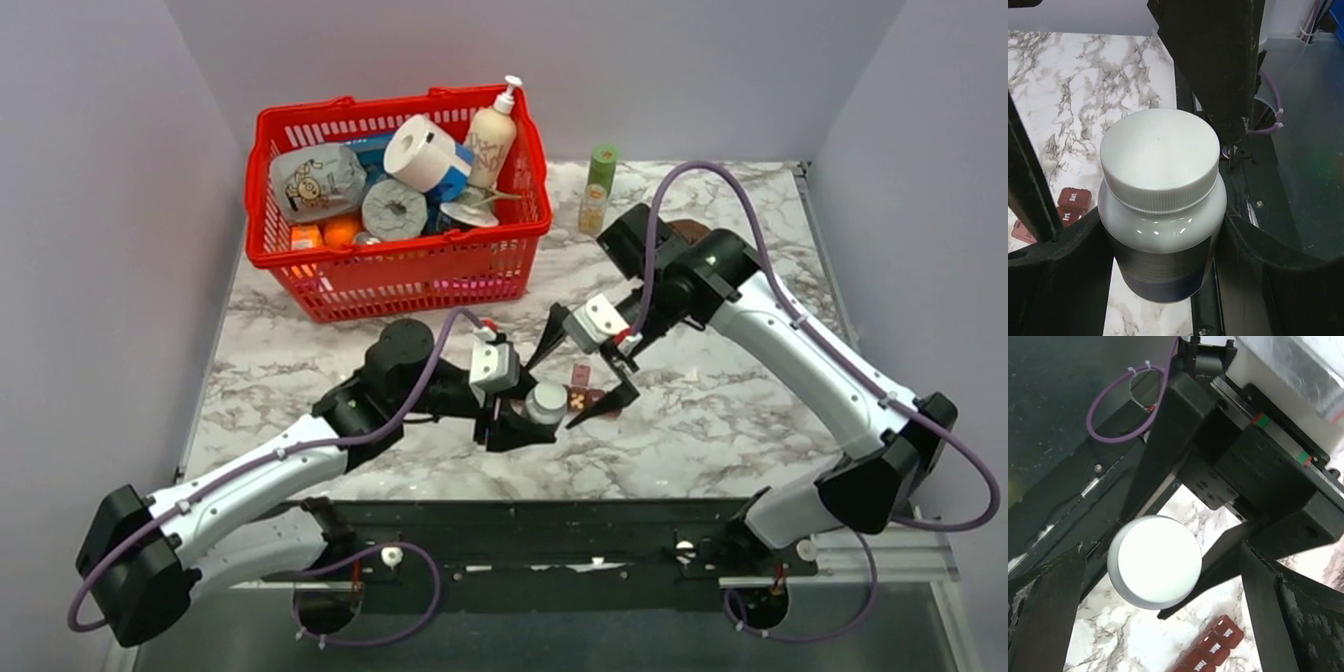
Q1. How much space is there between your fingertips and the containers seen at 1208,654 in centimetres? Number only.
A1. 28.5

